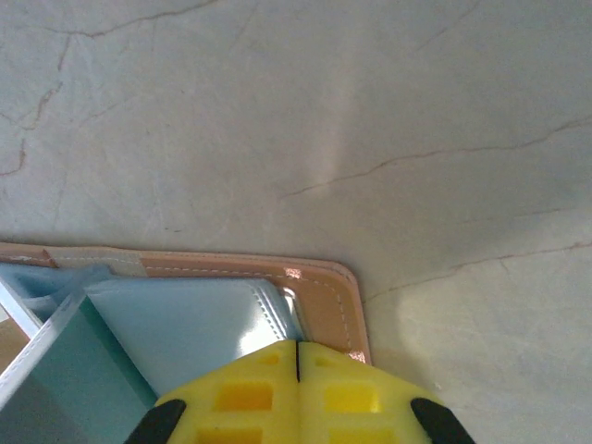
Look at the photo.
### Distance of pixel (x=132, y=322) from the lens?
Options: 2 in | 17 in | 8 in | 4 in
4 in

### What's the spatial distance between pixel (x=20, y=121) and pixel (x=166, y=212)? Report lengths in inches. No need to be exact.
2 in

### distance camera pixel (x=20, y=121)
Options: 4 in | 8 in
4 in

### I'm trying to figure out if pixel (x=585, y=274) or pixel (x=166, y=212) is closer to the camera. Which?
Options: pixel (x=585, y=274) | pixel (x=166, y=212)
pixel (x=585, y=274)

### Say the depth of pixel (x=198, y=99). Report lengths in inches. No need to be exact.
3 in

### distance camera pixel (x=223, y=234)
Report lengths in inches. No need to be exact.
3 in

